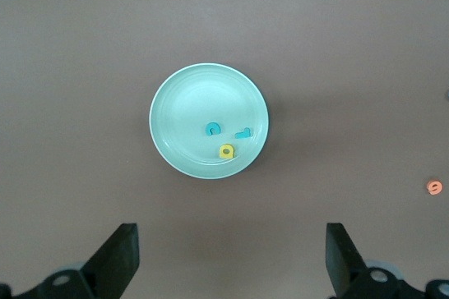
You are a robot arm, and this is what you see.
For alignment with the green plate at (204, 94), what lateral step should the arm take?
1: right 74 millimetres
2: left 74 millimetres
2

The green plate relative to the end effector axis, up/down, as seen from the wrist camera?
1: down 55 millimetres
2: up 55 millimetres
2

What forward advance puts the fingertips level with the green plate?
1: 384 millimetres
2: 192 millimetres
1

